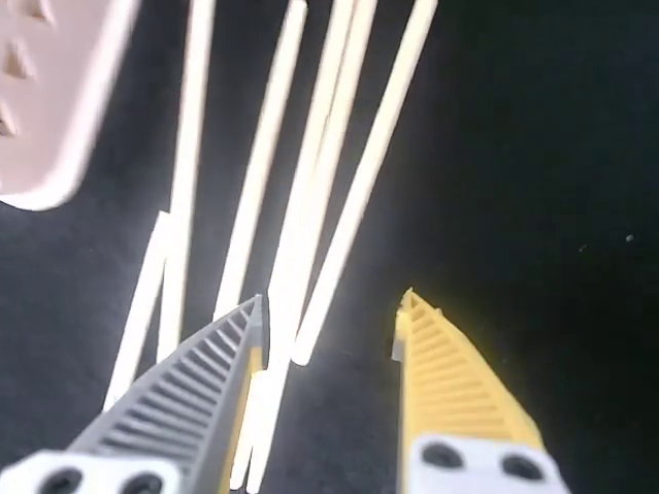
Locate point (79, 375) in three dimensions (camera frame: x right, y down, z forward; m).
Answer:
(-0.089, 0.046, 0.167)

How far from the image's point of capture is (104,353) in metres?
0.165

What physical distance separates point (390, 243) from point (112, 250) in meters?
0.095

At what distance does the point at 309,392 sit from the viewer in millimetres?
155

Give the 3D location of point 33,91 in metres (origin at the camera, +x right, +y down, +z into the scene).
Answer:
(-0.081, -0.042, 0.125)

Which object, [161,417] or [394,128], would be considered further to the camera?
[394,128]

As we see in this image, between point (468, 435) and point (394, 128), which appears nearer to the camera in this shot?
point (468, 435)

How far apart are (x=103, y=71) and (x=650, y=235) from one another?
17.0 centimetres

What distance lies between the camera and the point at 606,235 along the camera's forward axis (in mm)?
139

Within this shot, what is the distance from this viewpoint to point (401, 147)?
146mm

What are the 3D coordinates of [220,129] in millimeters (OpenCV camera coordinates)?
(-36, -38, 152)

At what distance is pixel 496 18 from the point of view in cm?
13.8

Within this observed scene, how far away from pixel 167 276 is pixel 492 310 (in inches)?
4.18

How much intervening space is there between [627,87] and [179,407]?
5.69 inches

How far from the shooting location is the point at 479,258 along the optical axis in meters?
0.145

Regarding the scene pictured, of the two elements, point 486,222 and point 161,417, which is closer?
point 161,417

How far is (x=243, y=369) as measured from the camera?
10.6cm

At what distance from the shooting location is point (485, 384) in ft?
0.321

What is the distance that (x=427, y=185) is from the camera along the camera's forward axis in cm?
14.6

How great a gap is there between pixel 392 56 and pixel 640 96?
2.82 inches

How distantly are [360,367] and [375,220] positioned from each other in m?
0.048
